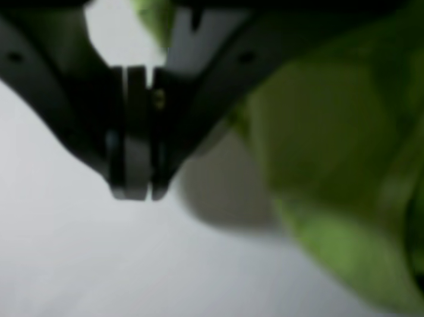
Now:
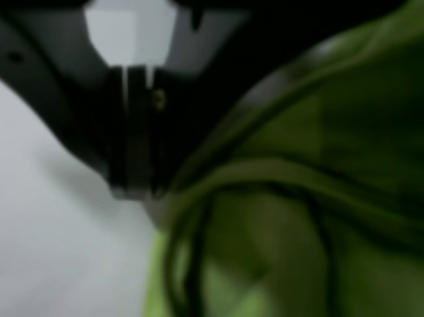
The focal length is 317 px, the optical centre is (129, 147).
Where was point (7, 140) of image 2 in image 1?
[190, 258]
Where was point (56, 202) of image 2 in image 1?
[237, 294]
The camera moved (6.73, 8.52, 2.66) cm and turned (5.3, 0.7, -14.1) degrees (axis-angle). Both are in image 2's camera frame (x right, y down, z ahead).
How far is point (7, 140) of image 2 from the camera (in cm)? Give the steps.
Same point in image 1: (190, 258)
Lens distortion: small
Corrected for the turn = (190, 258) rotated by (-5.3, -0.7, 14.1) degrees = (155, 303)
Shift in y = 303 - 140 = 163 px
Pixels from centre = 303 - 147 = 156 px
Depth = (focal length * move down - pixels from centre * move ahead) / shift = (317 * 8.52 - 156 * 2.66) / 163 = (2700.84 - 414.96) / 163 = 2285.88 / 163 = 14.0 cm
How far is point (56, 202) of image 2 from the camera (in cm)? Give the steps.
Same point in image 1: (237, 294)
Lens distortion: small
Corrected for the turn = (237, 294) rotated by (-5.3, -0.7, 14.1) degrees = (194, 354)
Shift in y = 354 - 202 = 152 px
Pixels from centre = 354 - 147 = 207 px
Depth = (focal length * move down - pixels from centre * move ahead) / shift = (317 * 8.52 - 207 * 2.66) / 152 = (2700.84 - 550.62) / 152 = 2150.22 / 152 = 14.1 cm
